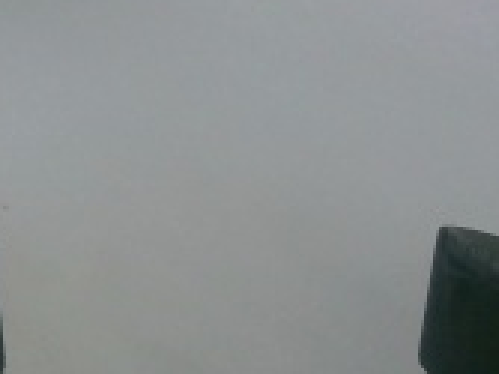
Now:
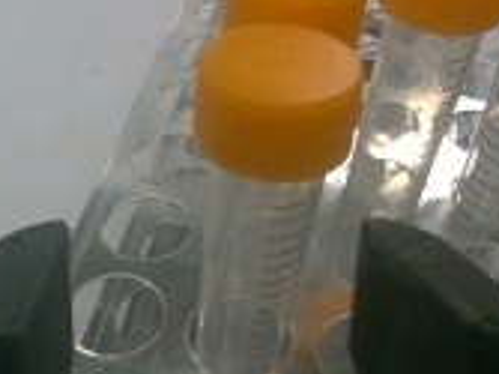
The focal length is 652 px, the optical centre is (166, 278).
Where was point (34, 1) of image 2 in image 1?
out of view
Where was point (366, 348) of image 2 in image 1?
on the gripper
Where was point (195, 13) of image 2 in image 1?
out of view
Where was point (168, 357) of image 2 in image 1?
out of view
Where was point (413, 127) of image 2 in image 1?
out of view
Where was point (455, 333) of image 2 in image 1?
on the gripper
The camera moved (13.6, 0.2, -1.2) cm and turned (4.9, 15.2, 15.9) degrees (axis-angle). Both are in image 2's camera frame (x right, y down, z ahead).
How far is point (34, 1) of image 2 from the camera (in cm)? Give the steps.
In image 1: out of view, so can't triangulate
Estimated depth: about 34.9 cm
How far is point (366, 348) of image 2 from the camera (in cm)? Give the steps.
In image 1: it moves with the camera, so can't triangulate
Estimated depth: about 10.4 cm
